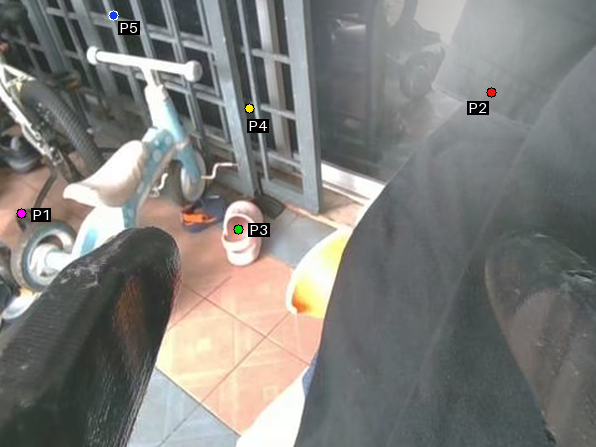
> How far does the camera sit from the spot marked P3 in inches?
~47.0in
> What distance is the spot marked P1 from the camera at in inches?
~49.2in
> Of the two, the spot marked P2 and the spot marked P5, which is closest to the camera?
the spot marked P2
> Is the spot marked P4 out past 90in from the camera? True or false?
false
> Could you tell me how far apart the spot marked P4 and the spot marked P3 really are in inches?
~11.1in
